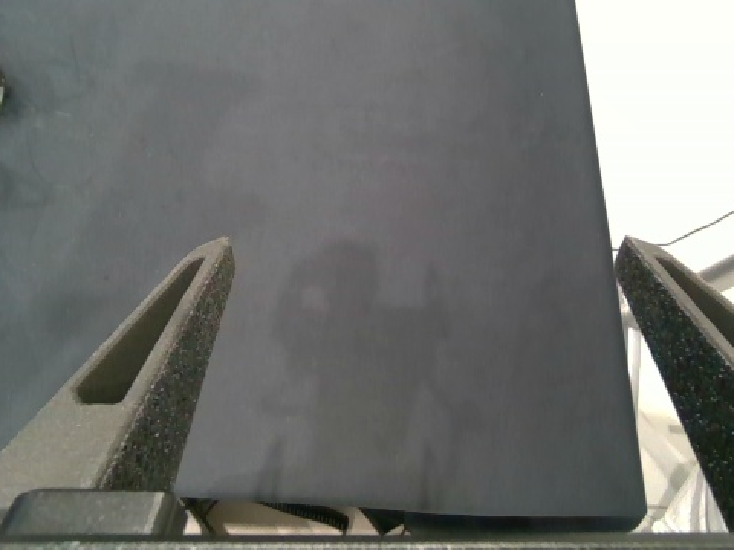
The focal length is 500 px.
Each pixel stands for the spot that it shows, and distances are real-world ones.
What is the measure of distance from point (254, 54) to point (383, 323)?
289 mm

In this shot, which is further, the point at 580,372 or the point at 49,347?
the point at 580,372

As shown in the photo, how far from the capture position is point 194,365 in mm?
100

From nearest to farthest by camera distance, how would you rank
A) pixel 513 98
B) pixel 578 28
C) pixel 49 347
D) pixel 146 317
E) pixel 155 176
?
pixel 146 317 → pixel 49 347 → pixel 155 176 → pixel 513 98 → pixel 578 28

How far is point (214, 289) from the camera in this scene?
4.33 inches

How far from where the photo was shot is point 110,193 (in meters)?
0.399

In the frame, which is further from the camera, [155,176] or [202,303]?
[155,176]

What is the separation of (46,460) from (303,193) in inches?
14.34

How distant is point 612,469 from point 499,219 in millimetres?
217

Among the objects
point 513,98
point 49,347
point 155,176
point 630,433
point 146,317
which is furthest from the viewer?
point 513,98

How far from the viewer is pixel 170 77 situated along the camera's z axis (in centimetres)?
45.1

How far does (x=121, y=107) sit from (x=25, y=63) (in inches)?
3.77

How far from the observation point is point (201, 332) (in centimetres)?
10.3

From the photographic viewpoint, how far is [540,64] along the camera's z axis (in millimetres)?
514

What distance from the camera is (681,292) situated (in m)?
0.099

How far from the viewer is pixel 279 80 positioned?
46.4 cm

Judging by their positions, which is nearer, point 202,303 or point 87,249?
point 202,303

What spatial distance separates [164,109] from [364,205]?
0.195 metres

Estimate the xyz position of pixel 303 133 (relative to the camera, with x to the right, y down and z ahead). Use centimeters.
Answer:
(-5.6, -12.6, 44.4)

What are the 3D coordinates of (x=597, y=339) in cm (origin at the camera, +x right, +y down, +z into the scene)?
(18.8, 5.3, 40.0)

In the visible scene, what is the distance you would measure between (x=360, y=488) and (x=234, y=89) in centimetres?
35.5

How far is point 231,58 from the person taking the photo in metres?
0.468

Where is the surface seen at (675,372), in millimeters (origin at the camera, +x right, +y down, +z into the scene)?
(62, 20, 98)
